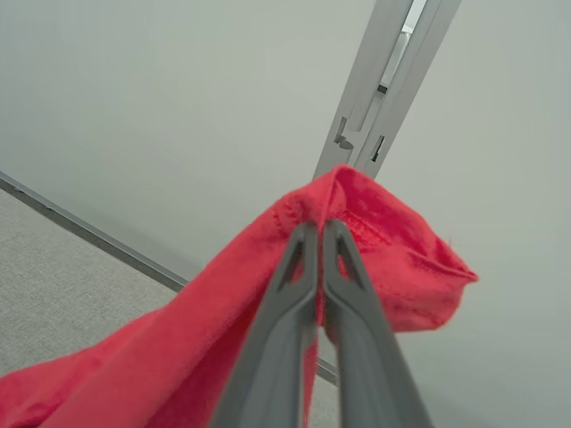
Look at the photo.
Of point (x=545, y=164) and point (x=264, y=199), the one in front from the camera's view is point (x=545, y=164).
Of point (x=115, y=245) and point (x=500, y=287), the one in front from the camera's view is point (x=500, y=287).
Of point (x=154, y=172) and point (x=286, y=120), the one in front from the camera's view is point (x=286, y=120).
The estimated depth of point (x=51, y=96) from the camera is 0.65 m.
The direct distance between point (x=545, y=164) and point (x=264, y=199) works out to 0.36 m.
